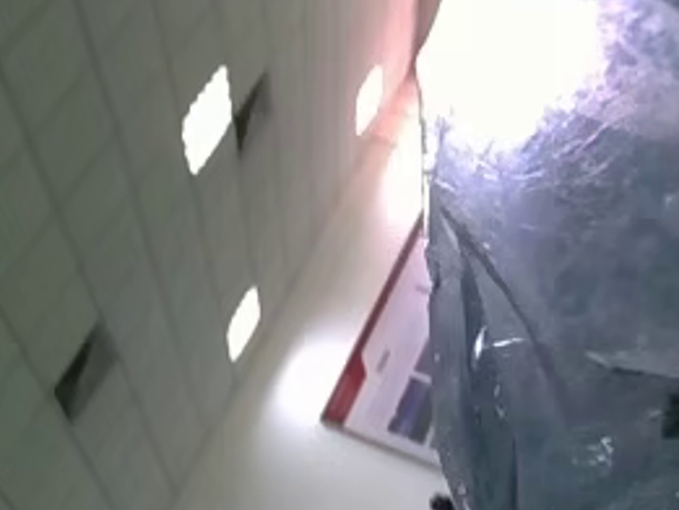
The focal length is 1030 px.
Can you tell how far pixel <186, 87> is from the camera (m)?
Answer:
6.187 m
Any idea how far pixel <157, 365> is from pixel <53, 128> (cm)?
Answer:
256.8 cm
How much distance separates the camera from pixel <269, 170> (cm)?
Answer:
785.8 cm
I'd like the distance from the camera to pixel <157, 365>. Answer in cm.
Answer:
726.3 cm
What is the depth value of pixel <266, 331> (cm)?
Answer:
907.8 cm
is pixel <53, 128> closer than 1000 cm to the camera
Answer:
yep
